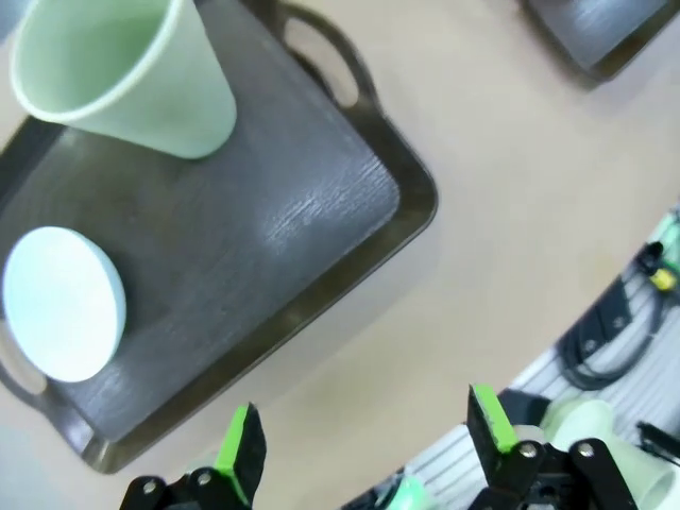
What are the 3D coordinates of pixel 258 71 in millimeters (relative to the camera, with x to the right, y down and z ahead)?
(-56, -144, 263)

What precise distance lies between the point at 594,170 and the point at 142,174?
0.414 metres

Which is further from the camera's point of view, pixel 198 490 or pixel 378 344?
pixel 378 344

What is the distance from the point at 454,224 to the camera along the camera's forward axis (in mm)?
307

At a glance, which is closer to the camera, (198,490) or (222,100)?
(198,490)

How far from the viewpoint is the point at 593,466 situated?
0.073 meters

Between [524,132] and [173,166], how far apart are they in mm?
297

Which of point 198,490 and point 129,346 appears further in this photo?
point 129,346

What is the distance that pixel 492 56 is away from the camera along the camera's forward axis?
0.292 metres

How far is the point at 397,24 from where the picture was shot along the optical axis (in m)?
0.279

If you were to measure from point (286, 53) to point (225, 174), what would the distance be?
0.347 ft

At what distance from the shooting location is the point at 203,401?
0.915 ft

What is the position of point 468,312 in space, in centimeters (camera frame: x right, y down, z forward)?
(11.7, 4.3, 32.0)

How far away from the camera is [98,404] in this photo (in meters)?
0.263

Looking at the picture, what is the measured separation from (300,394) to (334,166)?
0.182m

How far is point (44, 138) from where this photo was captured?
237 mm

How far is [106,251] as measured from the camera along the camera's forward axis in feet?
0.835
